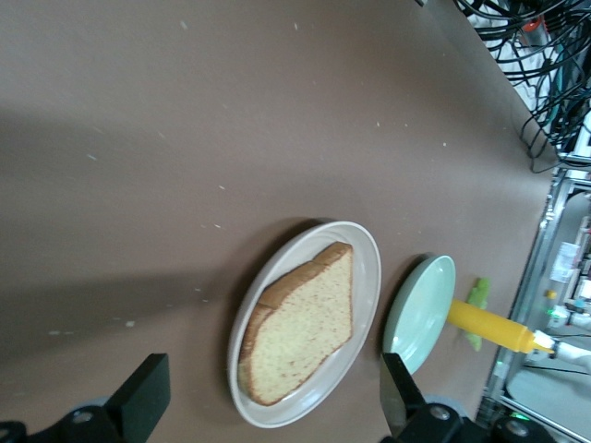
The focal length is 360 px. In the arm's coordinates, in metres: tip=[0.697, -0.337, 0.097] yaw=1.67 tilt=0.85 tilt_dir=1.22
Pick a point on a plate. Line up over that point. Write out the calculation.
Plate: at (370, 267)
Going straight down, the gripper lands at: (165, 277)
Gap right in the picture ~ 0.211 m
Gap up in the picture ~ -0.076 m, ignoring height (the point only appears above the landing spot because of the viewpoint)
Picture right, in the arm's axes = (cos(yaw), sin(yaw)) = (cos(1.67), sin(1.67)) = (-0.099, 0.995)
Picture up, in the arm's axes = (-sin(yaw), cos(yaw)) = (-0.995, -0.099)
Move = gap right * picture right + gap up * picture up = 0.211 * (-0.099, 0.995) + (-0.076) * (-0.995, -0.099) = (0.055, 0.217) m
Goal = tip + move = (0.697, -0.337) + (0.055, 0.217) = (0.752, -0.120) m
Distance to move = sqrt(0.055**2 + 0.217**2) = 0.224 m
Already lined up (within 0.02 m)? 0.224 >= 0.02, so no
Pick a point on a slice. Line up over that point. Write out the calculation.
Slice: at (305, 323)
Going straight down, the gripper lands at: (165, 277)
Gap right in the picture ~ 0.107 m
Gap up in the picture ~ -0.089 m
Picture right, in the arm's axes = (cos(yaw), sin(yaw)) = (cos(1.67), sin(1.67)) = (-0.099, 0.995)
Picture up, in the arm's axes = (-sin(yaw), cos(yaw)) = (-0.995, -0.099)
Move = gap right * picture right + gap up * picture up = 0.107 * (-0.099, 0.995) + (-0.089) * (-0.995, -0.099) = (0.078, 0.115) m
Goal = tip + move = (0.697, -0.337) + (0.078, 0.115) = (0.775, -0.222) m
Distance to move = sqrt(0.078**2 + 0.115**2) = 0.139 m
Already lined up (within 0.02 m)? 0.139 >= 0.02, so no
